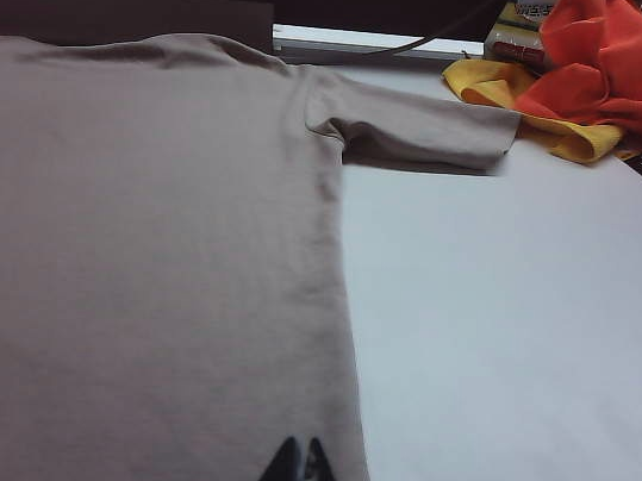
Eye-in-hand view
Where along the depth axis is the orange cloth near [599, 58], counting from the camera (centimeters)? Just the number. 56.3
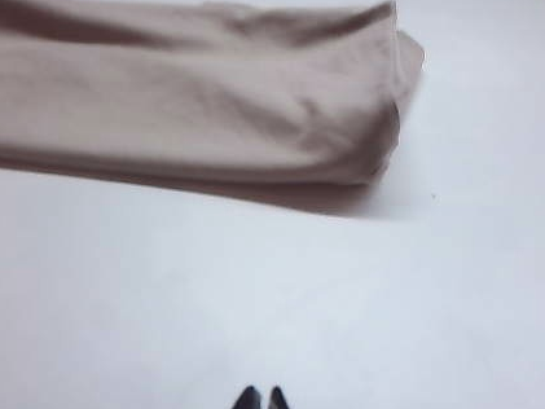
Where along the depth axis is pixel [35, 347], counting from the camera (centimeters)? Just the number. 25.5
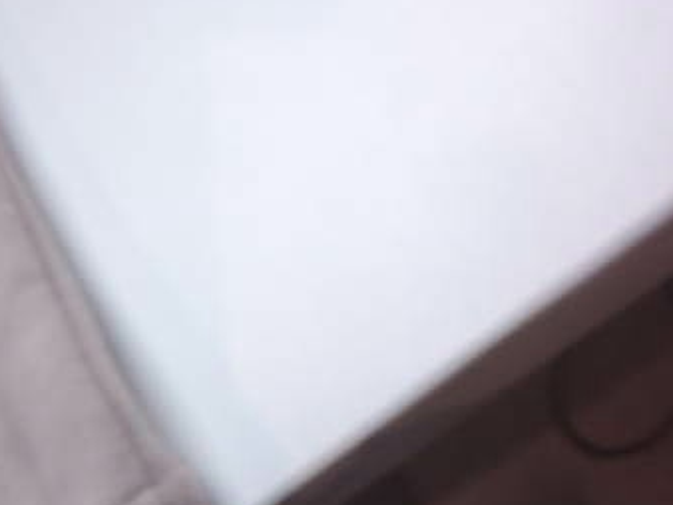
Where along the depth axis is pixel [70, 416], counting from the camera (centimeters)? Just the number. 11.9
